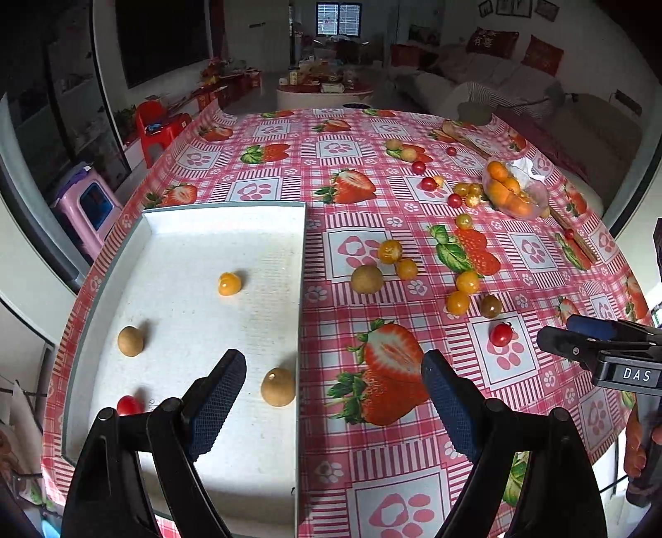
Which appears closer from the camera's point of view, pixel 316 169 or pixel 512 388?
pixel 512 388

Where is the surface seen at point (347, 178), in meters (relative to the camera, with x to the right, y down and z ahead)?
(0.019, -0.147, 0.338)

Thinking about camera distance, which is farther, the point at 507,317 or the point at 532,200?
the point at 532,200

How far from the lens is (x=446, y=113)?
1.33 meters

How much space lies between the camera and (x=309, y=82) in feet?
4.59

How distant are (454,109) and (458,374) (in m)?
1.69

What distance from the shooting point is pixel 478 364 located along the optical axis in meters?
0.19

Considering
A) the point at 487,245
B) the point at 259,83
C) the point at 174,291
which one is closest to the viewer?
the point at 174,291

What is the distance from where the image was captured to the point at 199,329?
19.6 cm

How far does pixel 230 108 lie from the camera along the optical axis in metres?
2.29

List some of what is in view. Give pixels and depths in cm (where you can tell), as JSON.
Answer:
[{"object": "longan", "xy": [367, 279], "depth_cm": 21.1}, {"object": "white tray", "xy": [124, 265], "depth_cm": 21.1}, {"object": "yellow berry", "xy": [229, 284], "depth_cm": 20.7}, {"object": "red tomato", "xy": [127, 404]}]

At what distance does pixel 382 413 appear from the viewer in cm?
16.9

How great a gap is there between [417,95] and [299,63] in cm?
119.0

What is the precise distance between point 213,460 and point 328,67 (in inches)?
86.17

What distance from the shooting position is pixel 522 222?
31.5cm

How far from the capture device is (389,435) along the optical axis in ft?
0.52

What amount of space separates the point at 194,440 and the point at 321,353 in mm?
143

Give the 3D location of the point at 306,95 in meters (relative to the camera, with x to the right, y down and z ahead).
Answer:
(-0.182, -1.249, 1.366)
